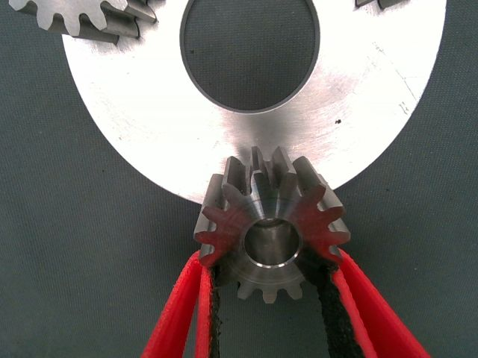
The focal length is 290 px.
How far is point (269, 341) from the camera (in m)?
0.164
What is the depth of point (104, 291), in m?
0.153
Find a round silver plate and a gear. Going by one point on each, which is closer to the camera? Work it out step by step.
Round silver plate: pixel (361, 93), depth ≈ 10.8 cm
Gear: pixel (267, 212), depth ≈ 7.5 cm
Depths: 7.5 < 10.8
Answer: gear
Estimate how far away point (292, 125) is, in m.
0.114
